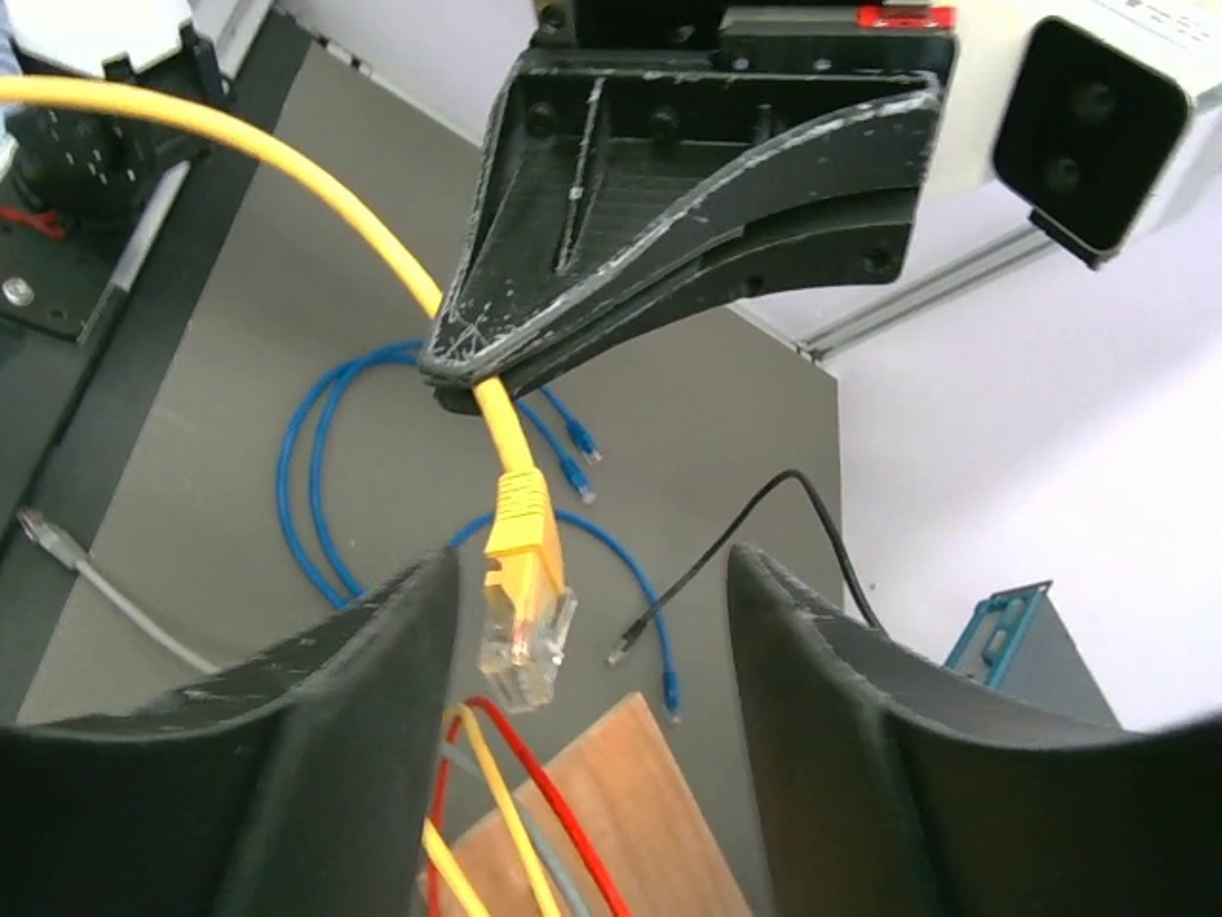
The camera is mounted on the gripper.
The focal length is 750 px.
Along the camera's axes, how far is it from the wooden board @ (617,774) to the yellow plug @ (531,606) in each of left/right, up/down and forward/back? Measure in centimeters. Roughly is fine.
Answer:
left 2 cm / up 22 cm / back 47 cm
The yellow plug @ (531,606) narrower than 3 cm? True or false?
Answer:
true
